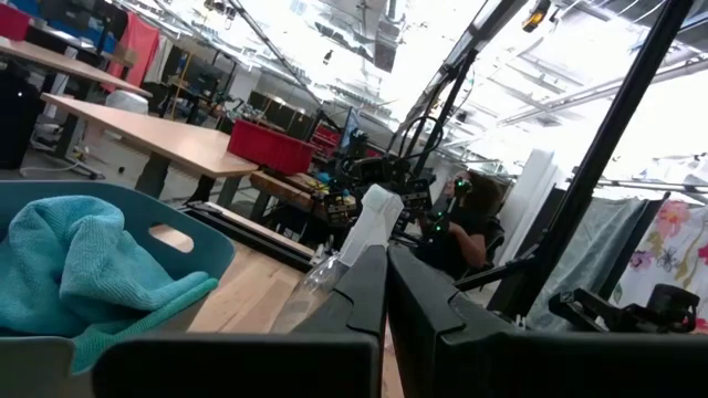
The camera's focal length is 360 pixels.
Query: What distance is the point at <202, 219> from the camera at?
Options: 1.2 m | 0.8 m
Result: 0.8 m
Query: ok so the blue towel at pixel <76, 275> and the point at <511, 142>, which one is further away from the camera in this shot
Options: the point at <511, 142> | the blue towel at pixel <76, 275>
Result: the point at <511, 142>
Query: Going by depth from the camera, is the point at <501, 137> the nearer one relative to the point at <277, 211>?
Options: Yes | No
Result: No
Query: Along the viewing direction, how far away is the point at <261, 324>?
Options: 0.5 m | 0.2 m
Result: 0.5 m
